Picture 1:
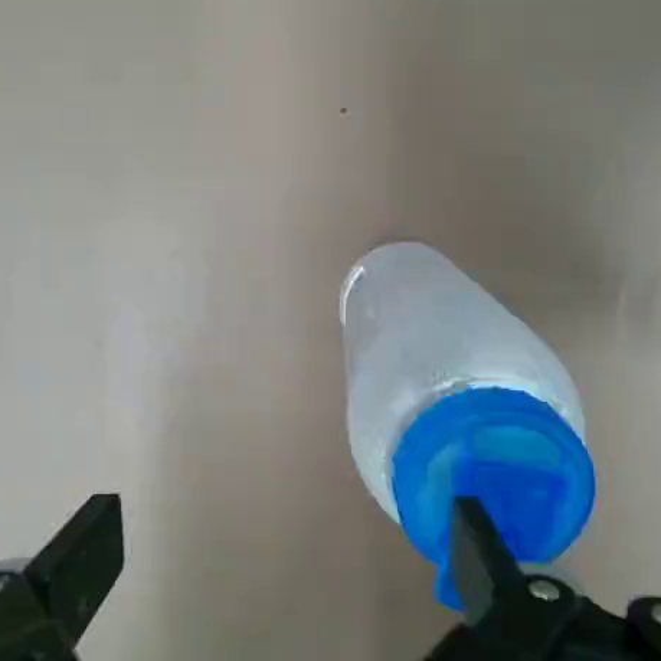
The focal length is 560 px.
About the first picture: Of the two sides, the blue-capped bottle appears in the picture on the right.
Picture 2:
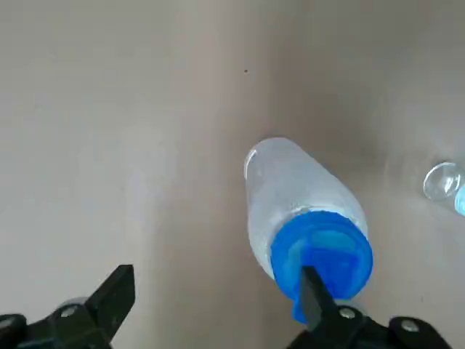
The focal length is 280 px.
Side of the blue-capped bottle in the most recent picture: right.
